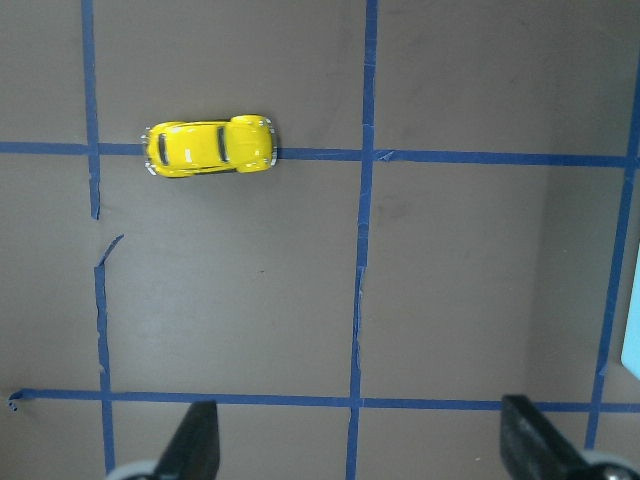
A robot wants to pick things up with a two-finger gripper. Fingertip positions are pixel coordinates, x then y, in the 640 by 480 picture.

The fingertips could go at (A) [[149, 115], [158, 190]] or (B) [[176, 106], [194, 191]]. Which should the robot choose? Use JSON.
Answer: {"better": "B", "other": "slips"}

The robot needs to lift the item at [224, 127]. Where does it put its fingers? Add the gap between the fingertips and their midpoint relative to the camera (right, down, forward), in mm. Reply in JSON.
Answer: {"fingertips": [[206, 110], [215, 185]], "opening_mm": 65, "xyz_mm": [-102, -78, 410]}

